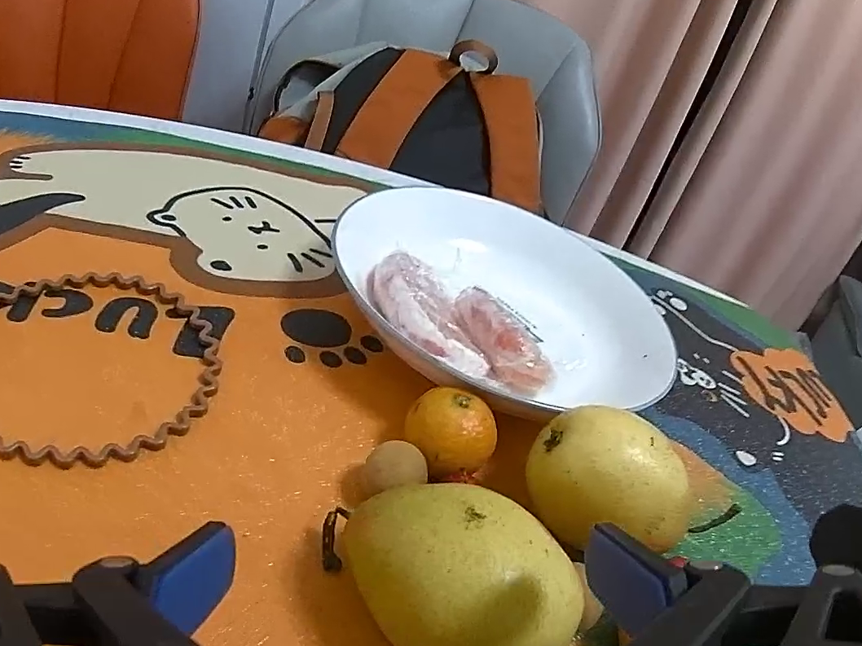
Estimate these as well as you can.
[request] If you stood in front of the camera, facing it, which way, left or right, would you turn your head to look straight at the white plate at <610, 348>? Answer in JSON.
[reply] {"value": "left"}
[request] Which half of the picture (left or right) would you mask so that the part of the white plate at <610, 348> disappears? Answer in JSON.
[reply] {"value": "right"}
